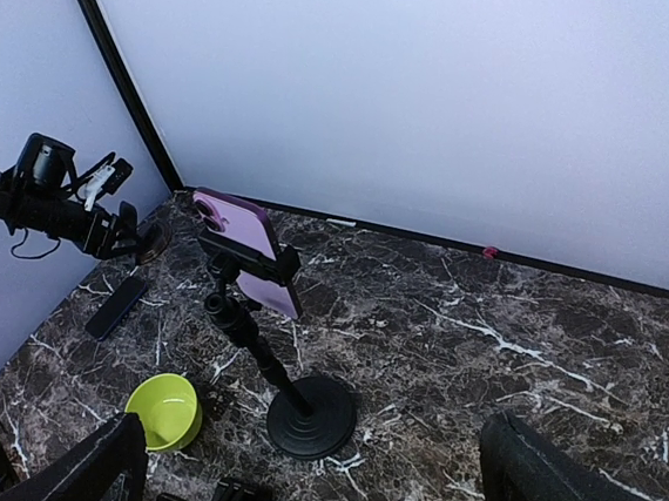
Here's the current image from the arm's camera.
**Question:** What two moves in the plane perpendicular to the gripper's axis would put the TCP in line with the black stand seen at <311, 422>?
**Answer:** Move 0.2 cm left and 30.4 cm down.

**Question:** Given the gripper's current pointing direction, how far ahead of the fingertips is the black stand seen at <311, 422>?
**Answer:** It's 24.4 cm.

